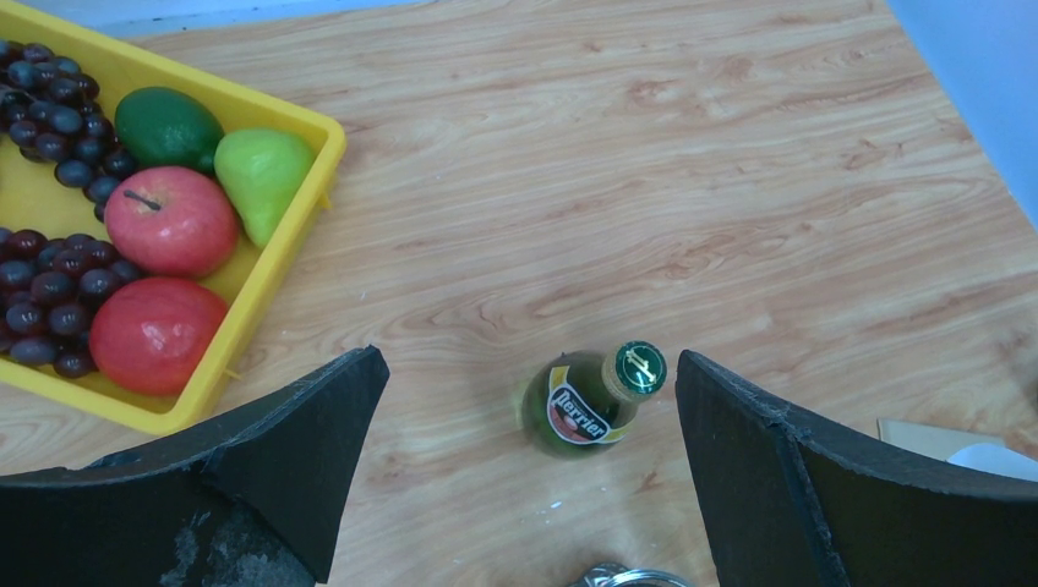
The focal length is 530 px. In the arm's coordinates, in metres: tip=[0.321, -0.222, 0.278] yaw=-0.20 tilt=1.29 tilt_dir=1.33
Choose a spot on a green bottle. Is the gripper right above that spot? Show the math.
Green bottle: pixel (589, 388)
Spot straight below the gripper: (477, 457)
Offset right in the image ≈ 0.051 m
Offset up in the image ≈ 0.022 m
Image right, in the arm's axes = (cos(yaw), sin(yaw)) = (cos(-0.20), sin(-0.20)) = (0.980, -0.199)
Image up, in the arm's axes = (-sin(yaw), cos(yaw)) = (0.199, 0.980)
Move = offset right · image right + offset up · image up = 0.051 · (0.980, -0.199) + 0.022 · (0.199, 0.980) = (0.054, 0.011) m
Goal = tip + move = (0.321, -0.222) + (0.054, 0.011) = (0.375, -0.211) m
Length of the move = √(0.054² + 0.011²) = 0.055 m
Lined up (within 0.02 m)? 0.055 ≥ 0.02, so no
